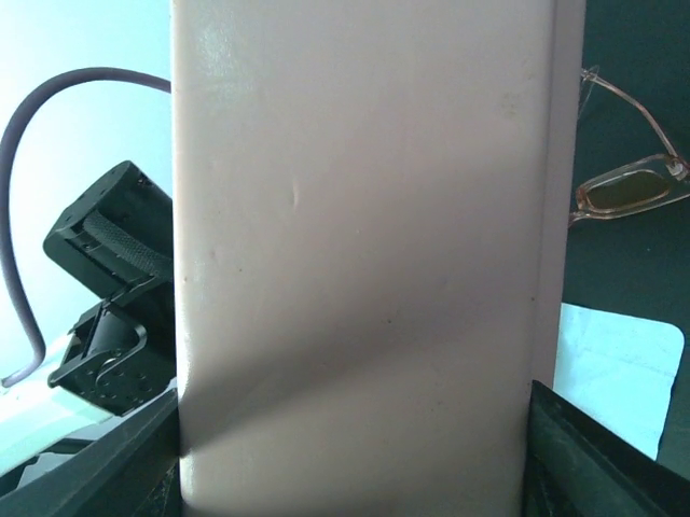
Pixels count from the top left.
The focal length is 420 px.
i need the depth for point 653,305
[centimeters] ~27.2 cm
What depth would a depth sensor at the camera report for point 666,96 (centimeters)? ~30.4 cm
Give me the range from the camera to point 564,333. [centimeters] ~32.2 cm
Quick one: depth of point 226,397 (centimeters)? ~7.9 cm
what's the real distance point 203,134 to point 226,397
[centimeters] ~4.9 cm
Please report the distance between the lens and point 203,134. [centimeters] ~7.5 cm
